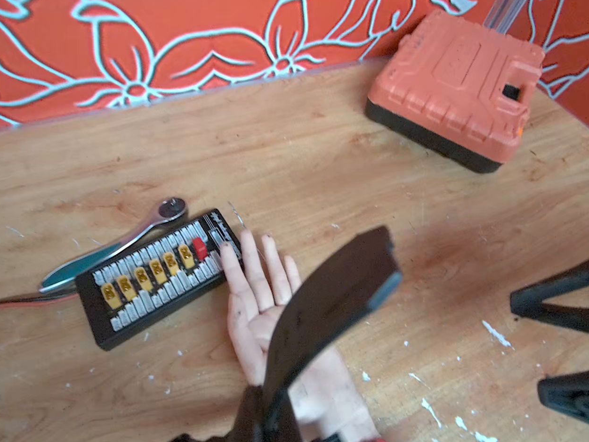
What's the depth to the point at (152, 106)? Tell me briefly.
It's roughly 422mm from the lens.
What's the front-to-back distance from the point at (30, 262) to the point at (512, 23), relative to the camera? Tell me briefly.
Approximately 387mm.
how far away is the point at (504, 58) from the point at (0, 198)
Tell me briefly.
Close to 686mm.
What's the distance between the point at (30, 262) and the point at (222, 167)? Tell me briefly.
Roughly 217mm in a straight line.
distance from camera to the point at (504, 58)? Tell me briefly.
Roughly 504mm from the viewpoint.
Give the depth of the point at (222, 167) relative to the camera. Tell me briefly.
It's about 384mm away.
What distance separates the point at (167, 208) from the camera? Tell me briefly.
About 321mm.
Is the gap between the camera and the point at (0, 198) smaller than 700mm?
yes
